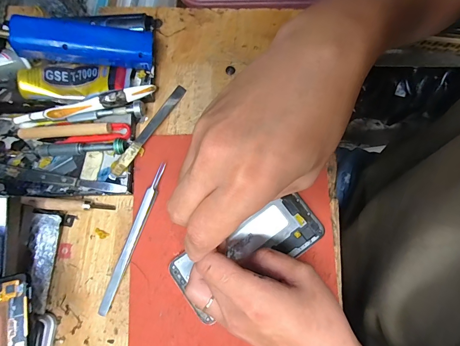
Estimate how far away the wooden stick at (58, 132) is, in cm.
32.1
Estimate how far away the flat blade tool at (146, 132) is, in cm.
32.6
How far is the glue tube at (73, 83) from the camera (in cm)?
32.3
